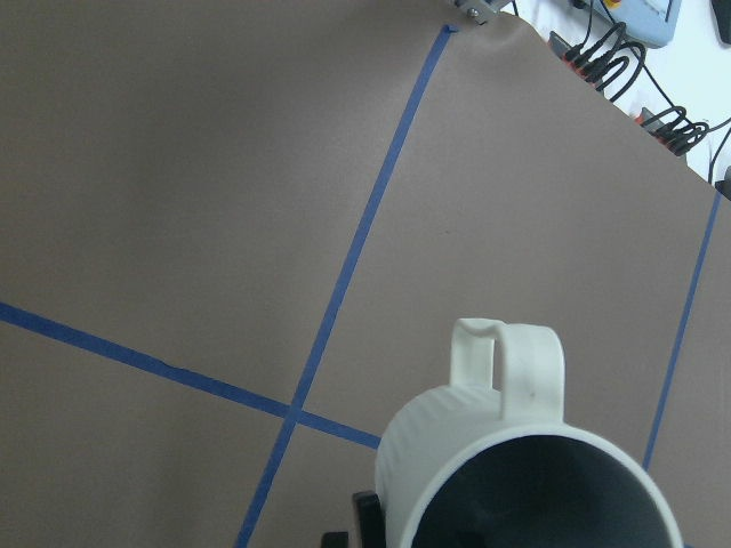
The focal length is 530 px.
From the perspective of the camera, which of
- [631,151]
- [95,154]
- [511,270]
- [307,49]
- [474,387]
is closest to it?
[474,387]

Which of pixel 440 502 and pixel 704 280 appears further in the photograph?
pixel 704 280

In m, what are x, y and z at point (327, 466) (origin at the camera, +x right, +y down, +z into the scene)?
(-0.030, 0.145, 0.407)

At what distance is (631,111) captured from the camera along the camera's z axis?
705mm

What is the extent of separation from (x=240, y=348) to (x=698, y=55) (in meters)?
0.806

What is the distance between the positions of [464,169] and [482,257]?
8.0 cm

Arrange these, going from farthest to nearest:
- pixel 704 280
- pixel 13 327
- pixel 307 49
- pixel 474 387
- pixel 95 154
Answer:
pixel 704 280, pixel 307 49, pixel 95 154, pixel 13 327, pixel 474 387

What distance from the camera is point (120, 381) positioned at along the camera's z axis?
0.346m

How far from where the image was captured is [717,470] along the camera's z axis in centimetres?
61.7

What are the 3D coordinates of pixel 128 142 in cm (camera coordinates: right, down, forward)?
(-15.7, -9.0, 35.2)

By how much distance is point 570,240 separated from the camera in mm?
523

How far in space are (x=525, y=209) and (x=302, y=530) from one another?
0.337 m

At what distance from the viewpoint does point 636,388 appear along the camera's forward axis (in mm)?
559

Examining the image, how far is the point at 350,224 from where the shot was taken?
420 millimetres

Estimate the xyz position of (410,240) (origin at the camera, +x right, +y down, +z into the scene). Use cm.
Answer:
(3.7, -3.1, 44.4)

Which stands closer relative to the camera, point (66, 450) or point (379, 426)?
point (66, 450)

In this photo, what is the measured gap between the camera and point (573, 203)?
526 millimetres

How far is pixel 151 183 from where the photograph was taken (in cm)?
35.8

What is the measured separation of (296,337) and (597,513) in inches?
9.81

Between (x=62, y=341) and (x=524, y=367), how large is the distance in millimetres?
295

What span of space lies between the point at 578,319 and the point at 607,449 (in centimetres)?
36.6

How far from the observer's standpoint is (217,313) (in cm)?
37.4
